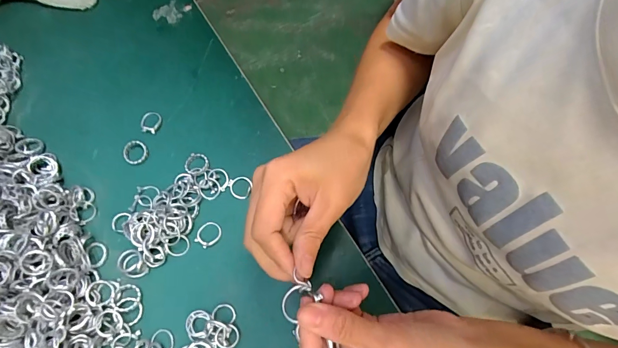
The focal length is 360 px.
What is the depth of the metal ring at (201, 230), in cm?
33.6
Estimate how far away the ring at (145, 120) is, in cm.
37.9
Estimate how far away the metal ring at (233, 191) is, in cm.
35.1
